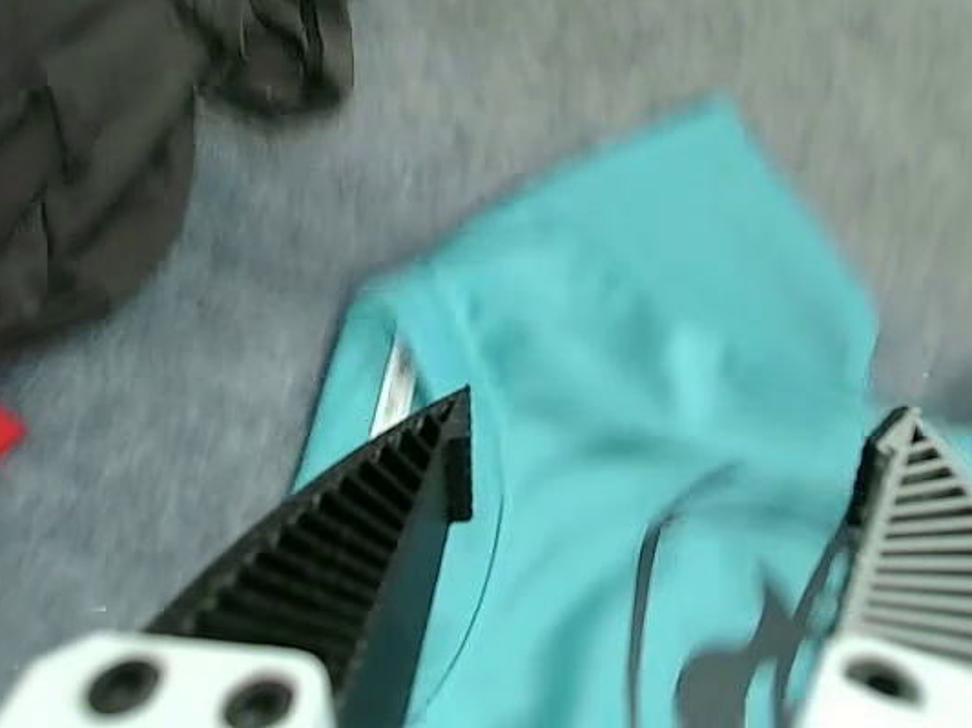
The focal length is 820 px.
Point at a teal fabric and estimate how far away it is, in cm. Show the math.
Pixel: (653, 325)
Endpoints: (477, 219), (713, 644)
Size in the image = √((713 − 477)² + (644 − 219)²) = 486 px
True size ≈ 15.3 cm
Distance = focal length × true size ÷ size in the image = 820 × 15.3 ÷ 486 = 25.8 cm
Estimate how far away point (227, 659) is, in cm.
7.4
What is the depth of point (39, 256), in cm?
23.7
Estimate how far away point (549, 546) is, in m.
0.245
